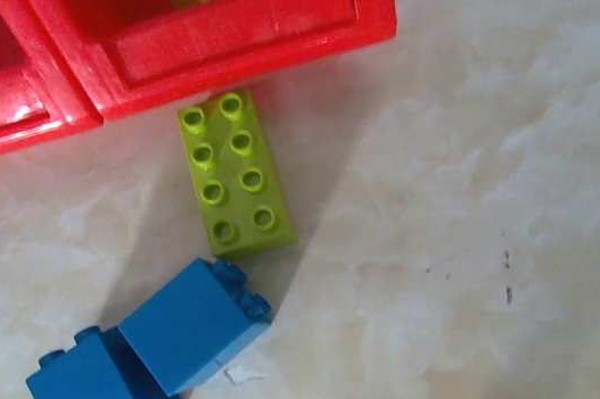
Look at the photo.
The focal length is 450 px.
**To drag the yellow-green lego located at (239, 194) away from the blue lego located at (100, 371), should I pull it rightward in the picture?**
yes

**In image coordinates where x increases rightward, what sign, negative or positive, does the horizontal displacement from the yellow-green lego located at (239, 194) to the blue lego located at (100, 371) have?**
negative

